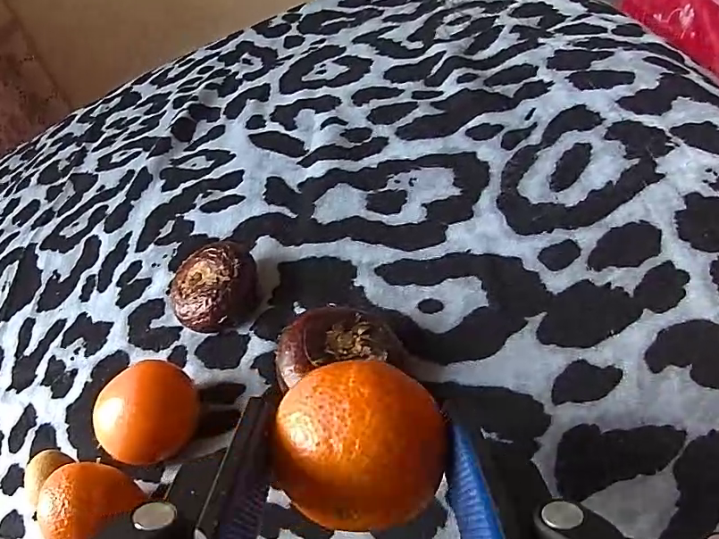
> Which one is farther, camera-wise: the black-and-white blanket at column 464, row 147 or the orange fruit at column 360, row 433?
The black-and-white blanket sits farther back.
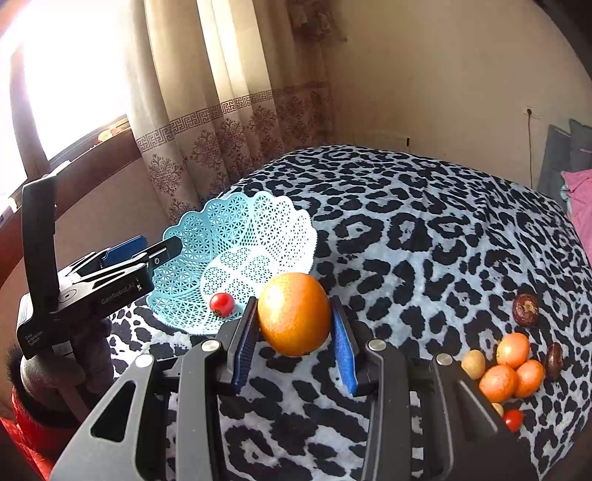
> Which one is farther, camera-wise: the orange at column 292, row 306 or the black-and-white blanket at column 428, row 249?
The black-and-white blanket sits farther back.
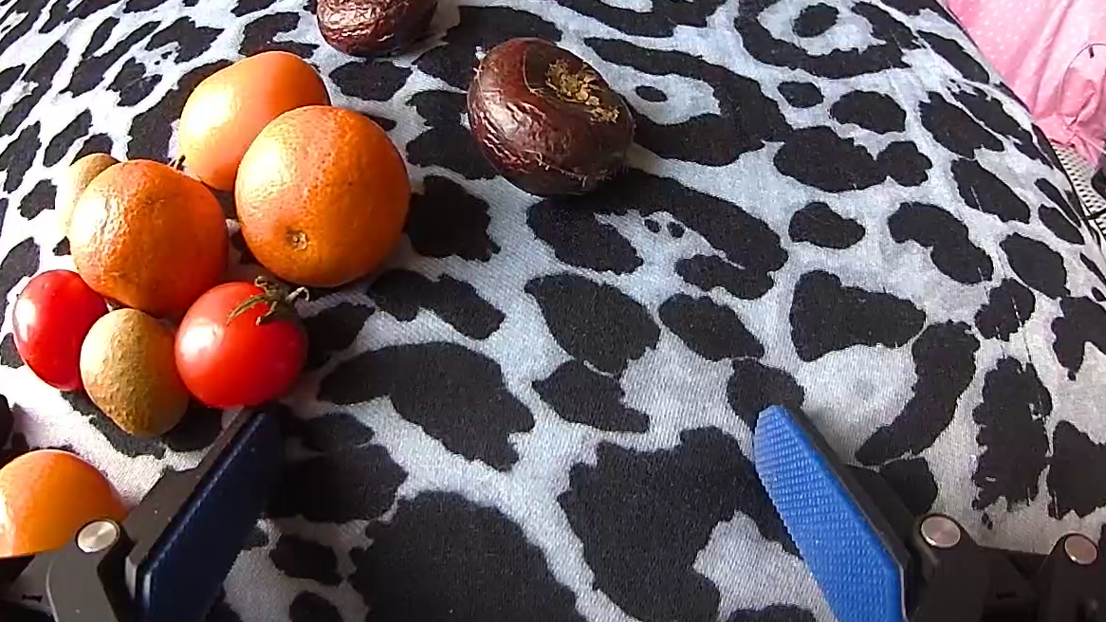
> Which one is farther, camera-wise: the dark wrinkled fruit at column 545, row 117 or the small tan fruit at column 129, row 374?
The dark wrinkled fruit sits farther back.
